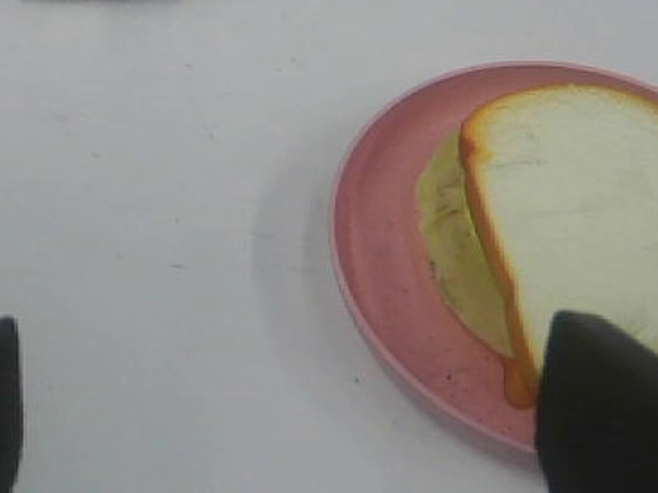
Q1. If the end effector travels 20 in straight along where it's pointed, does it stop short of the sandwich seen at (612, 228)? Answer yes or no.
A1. no

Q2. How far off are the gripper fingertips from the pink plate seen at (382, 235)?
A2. 11.9 in

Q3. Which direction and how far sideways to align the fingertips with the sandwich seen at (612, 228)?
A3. right: 5.5 in

